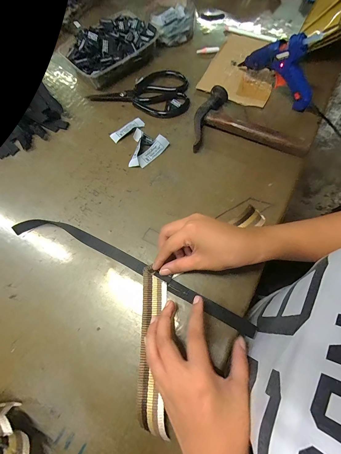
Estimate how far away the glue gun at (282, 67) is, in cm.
38.5
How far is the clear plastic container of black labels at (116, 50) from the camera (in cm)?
45.9
